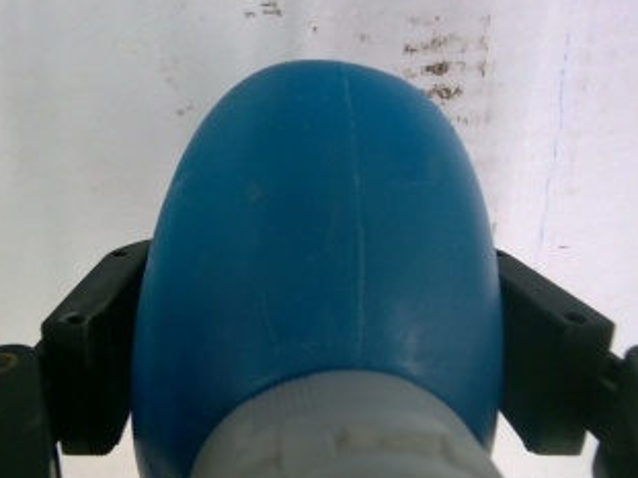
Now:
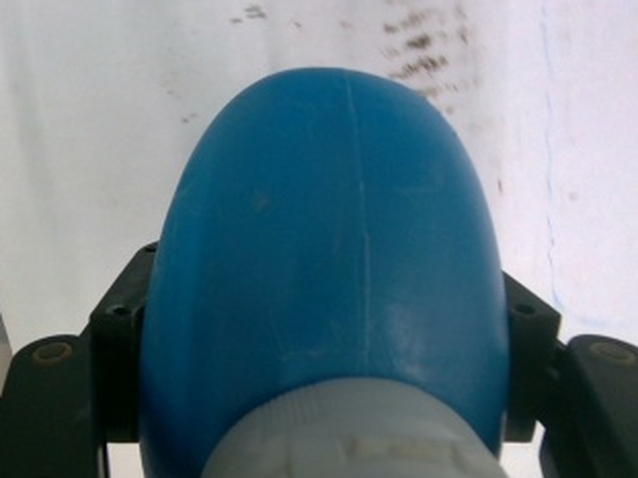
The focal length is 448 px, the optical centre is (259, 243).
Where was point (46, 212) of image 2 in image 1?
[14, 189]
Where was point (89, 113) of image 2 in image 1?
[75, 89]
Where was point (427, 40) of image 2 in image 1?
[445, 66]
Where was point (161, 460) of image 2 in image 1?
on the gripper
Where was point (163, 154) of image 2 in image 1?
[151, 146]
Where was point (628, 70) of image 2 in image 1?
[637, 130]
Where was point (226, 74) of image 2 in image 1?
[231, 70]
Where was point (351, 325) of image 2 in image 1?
moved
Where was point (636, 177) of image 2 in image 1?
[627, 237]
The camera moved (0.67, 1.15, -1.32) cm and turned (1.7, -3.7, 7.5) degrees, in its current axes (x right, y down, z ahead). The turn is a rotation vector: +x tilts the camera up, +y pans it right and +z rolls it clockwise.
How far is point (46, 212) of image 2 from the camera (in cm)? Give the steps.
In image 1: (14, 189)
Lens distortion: small
Without the rotation = (14, 189) rotated by (-1.7, 3.7, -7.5) degrees = (47, 233)
Parallax in y = 233 - 212 = 21 px
Pixels from centre = 233 - 243 = -10 px
Depth = (focal length * move down - pixels from centre * move ahead) / parallax = (448 * 1.15 - (-10) * (-1.32)) / 21 = (515.2 - 13.2) / 21 = 502 / 21 = 23.9 cm
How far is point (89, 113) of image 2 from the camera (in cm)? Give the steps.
In image 1: (75, 89)
Lens distortion: small
Without the rotation = (75, 89) rotated by (-1.7, 3.7, -7.5) degrees = (92, 130)
Parallax in y = 130 - 113 = 17 px
Pixels from centre = 130 - 243 = -113 px
Depth = (focal length * move down - pixels from centre * move ahead) / parallax = (448 * 1.15 - (-113) * (-1.32)) / 17 = (515.2 - 149.16) / 17 = 366.04 / 17 = 21.5 cm
